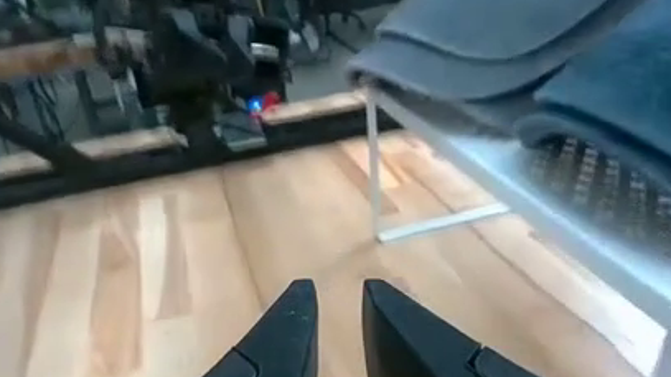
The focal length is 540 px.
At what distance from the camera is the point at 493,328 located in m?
0.41

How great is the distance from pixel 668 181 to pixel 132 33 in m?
0.42

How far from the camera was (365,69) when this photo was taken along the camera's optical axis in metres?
0.36

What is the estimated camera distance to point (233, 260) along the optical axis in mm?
500

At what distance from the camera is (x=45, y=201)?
0.63 m

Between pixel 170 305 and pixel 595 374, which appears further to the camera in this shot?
pixel 170 305

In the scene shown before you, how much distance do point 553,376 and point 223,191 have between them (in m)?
0.40

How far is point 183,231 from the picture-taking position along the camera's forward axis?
55.4cm

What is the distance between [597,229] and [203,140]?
1.734 ft

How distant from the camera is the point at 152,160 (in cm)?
67.1

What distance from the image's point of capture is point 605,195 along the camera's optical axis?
0.26 metres

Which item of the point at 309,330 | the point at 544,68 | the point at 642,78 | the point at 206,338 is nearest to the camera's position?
the point at 309,330

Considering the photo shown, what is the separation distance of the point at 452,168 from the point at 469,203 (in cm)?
8.1

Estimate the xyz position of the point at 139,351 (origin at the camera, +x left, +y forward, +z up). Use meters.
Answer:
(0.153, 0.401, -0.127)

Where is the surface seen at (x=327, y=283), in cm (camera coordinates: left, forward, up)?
(0.8, 46.2, -8.3)

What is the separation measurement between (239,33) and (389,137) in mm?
292

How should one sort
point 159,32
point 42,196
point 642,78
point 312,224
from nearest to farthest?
point 642,78 → point 159,32 → point 312,224 → point 42,196

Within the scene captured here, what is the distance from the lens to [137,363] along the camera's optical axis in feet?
1.27

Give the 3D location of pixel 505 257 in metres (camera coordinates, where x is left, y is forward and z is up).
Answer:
(-0.148, 0.482, -0.062)

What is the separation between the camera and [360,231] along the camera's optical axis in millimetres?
534

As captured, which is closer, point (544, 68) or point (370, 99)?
point (544, 68)

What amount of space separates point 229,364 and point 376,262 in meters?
0.42

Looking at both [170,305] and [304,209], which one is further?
[304,209]
